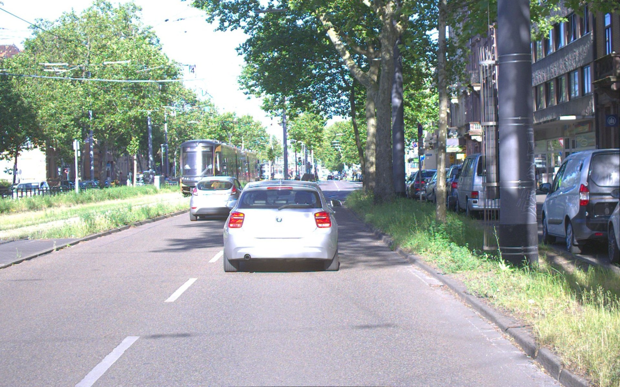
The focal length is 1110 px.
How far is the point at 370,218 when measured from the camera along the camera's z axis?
34154 mm

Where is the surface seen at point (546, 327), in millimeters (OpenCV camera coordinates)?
(2055, 1186, 9537)

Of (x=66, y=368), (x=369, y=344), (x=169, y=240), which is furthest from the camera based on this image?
(x=169, y=240)

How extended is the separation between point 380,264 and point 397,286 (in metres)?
3.85

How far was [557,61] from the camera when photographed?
59.7 metres

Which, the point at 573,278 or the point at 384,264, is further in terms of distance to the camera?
the point at 384,264

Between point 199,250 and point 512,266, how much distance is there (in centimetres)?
820

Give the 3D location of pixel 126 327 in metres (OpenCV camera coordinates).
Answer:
(-1.82, 1.38, 11.08)

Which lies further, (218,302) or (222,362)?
(218,302)

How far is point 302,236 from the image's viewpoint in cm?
1587

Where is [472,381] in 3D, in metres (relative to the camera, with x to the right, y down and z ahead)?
(1.22, 1.42, 8.22)

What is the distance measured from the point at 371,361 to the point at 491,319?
9.44ft

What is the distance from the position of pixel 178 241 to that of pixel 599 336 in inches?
685

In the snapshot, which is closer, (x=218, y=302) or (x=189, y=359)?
(x=189, y=359)

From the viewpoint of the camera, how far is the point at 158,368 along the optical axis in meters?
8.87

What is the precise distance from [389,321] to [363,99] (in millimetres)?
52990

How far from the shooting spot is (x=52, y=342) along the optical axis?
10194mm

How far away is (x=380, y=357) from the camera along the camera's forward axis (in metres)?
9.30

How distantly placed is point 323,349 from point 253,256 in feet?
21.0

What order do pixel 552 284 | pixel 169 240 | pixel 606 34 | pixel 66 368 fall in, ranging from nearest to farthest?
pixel 66 368
pixel 552 284
pixel 169 240
pixel 606 34

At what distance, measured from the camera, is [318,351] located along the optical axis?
31.9ft

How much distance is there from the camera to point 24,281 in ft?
52.8

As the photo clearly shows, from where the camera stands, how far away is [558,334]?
905 centimetres
